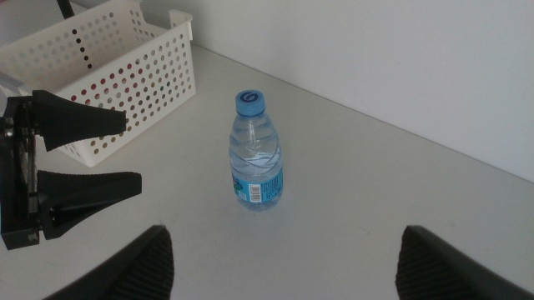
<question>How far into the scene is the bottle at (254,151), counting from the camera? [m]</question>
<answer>0.427 metres</answer>
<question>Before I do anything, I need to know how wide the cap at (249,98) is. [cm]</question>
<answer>3.0 centimetres</answer>
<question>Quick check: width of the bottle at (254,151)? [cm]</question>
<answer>6.0 centimetres</answer>
